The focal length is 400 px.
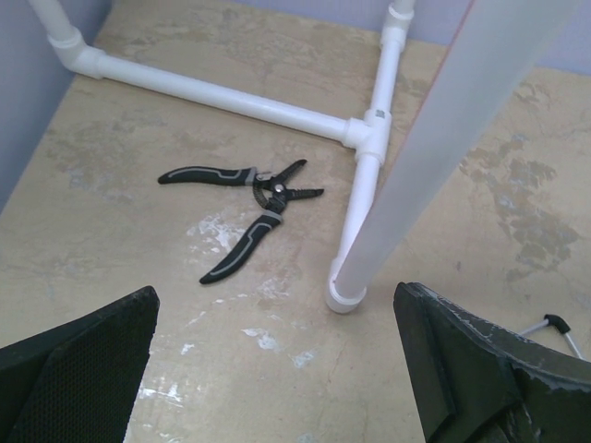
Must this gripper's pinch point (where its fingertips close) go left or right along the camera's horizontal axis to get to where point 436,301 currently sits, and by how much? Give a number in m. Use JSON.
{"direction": "right", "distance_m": 0.047}

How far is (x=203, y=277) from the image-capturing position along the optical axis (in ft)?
1.26

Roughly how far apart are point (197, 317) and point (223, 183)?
0.14m

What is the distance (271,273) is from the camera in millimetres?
398

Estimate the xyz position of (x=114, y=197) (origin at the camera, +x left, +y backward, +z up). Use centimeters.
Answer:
(18.9, -41.9, 2.5)

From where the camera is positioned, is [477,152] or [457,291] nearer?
[457,291]

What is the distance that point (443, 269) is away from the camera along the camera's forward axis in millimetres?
416

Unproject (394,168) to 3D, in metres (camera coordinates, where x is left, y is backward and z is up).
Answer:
(-0.045, -0.178, 0.024)

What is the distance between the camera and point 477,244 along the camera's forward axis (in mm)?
431

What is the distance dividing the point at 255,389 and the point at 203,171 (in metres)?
0.23

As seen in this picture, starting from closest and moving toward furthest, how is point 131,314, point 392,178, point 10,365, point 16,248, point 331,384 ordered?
point 10,365, point 131,314, point 392,178, point 331,384, point 16,248

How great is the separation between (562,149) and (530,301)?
221 mm

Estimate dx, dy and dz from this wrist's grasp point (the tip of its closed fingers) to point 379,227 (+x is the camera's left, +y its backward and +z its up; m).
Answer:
(-0.052, -0.072, 0.022)

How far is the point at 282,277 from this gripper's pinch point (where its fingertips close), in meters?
0.25

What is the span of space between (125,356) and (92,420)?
0.02 m

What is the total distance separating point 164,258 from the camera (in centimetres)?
39.6

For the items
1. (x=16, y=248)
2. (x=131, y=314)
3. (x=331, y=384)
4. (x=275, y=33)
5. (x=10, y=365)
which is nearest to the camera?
(x=10, y=365)

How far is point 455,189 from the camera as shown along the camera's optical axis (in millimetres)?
458

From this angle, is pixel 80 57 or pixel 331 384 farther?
pixel 80 57

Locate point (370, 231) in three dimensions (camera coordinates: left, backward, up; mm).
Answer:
(-44, -231, -6)

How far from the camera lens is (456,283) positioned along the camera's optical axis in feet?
1.34

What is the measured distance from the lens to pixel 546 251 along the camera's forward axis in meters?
0.43

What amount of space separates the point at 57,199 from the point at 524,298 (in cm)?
49.8

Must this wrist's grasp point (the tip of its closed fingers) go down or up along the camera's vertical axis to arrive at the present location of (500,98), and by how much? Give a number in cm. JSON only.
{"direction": "up", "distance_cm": 6.5}

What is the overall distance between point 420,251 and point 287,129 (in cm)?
20.8

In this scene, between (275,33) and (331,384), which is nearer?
(331,384)

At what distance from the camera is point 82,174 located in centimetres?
42.8
